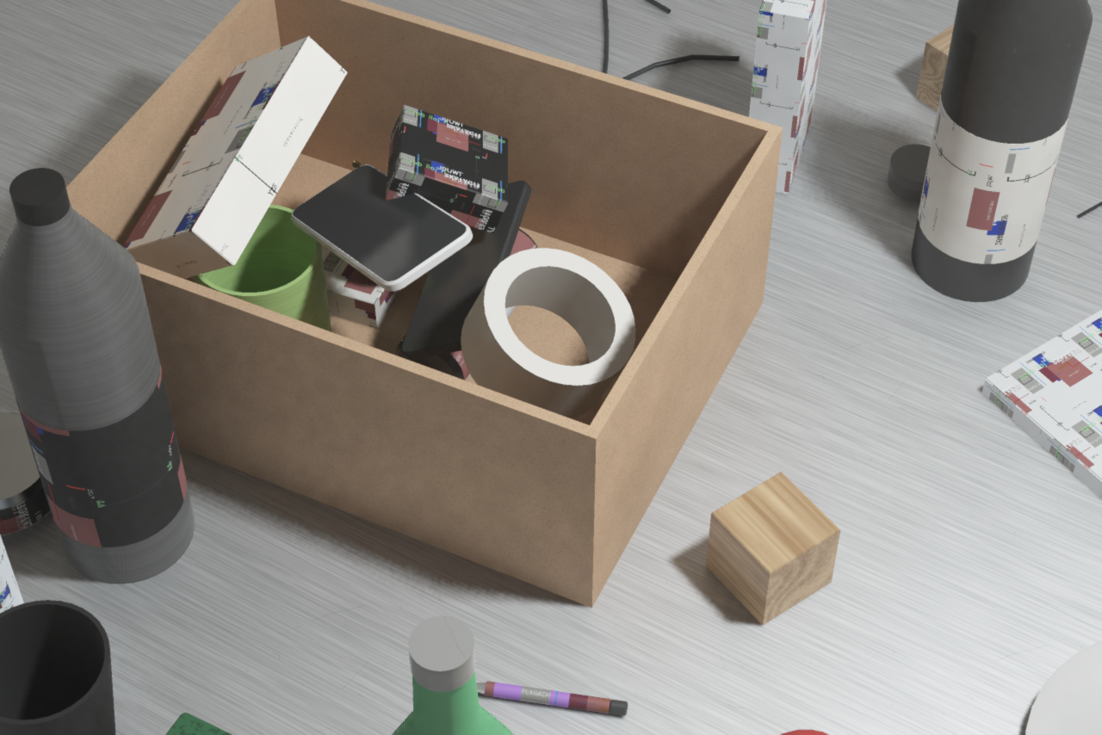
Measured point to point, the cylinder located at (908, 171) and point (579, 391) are 0.40 m apart.
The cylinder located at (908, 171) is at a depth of 1.52 m.
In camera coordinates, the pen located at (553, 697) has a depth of 1.22 m.
